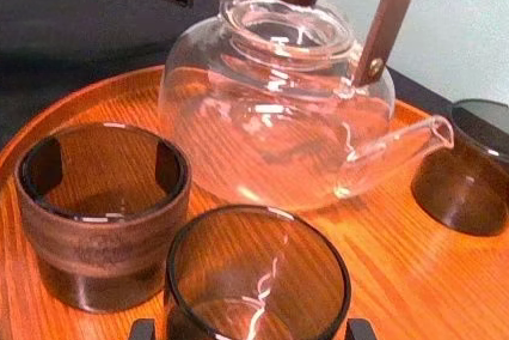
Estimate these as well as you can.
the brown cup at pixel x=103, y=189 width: 6.4 centimetres.
